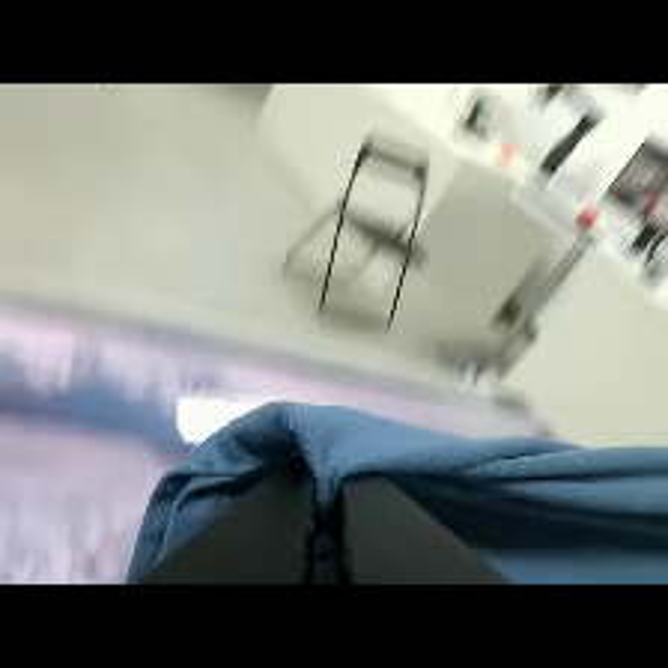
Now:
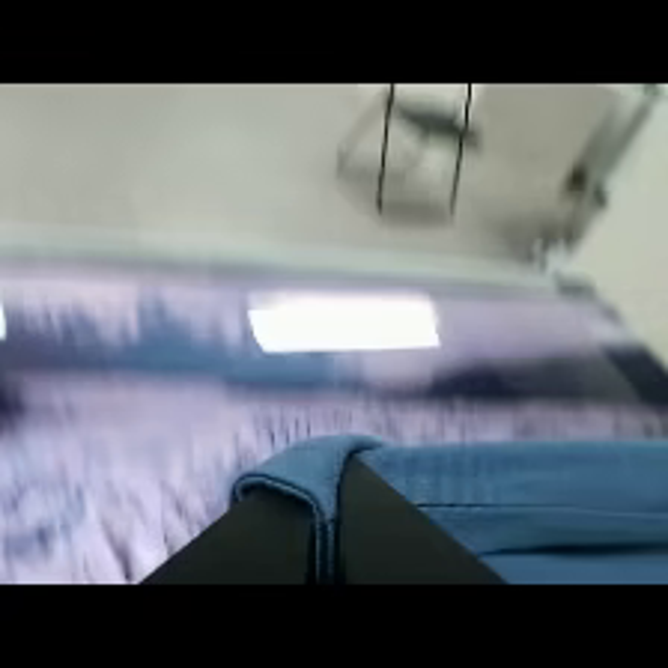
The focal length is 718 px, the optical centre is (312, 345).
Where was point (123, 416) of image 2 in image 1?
[41, 464]
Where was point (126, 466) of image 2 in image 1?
[36, 518]
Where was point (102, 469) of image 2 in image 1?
[9, 518]
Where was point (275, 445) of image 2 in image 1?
hidden
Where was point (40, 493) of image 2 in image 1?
out of view
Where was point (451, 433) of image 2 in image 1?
hidden
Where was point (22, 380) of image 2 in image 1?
out of view
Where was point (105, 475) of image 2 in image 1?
[11, 525]
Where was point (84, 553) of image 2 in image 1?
out of view
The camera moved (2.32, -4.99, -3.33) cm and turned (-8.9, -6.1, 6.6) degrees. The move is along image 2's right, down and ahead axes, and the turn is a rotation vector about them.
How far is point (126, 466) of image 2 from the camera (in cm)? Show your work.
In image 1: (36, 518)
Lens distortion: small
With the camera's turn undone = (36, 518) rotated by (8.9, 6.1, -6.6) degrees = (141, 424)
Disparity in y = 424 - 466 = -42 px
Pixels from centre = 424 - 345 = 79 px
Depth = (focal length * move down - pixels from centre * move ahead) / disparity = (718 * (-4.99) - 79 * (-3.33)) / (-42) = (-3582.82 - (-263.07)) / (-42) = -3319.75 / (-42) = 79.0 cm
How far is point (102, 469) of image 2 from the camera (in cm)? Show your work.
In image 1: (9, 518)
Lens distortion: small
With the camera's turn undone = (9, 518) rotated by (8.9, 6.1, -6.6) degrees = (116, 426)
Disparity in y = 426 - 469 = -43 px
Pixels from centre = 426 - 345 = 81 px
Depth = (focal length * move down - pixels from centre * move ahead) / disparity = (718 * (-4.99) - 81 * (-3.33)) / (-43) = (-3582.82 - (-269.73)) / (-43) = -3313.09 / (-43) = 77.0 cm
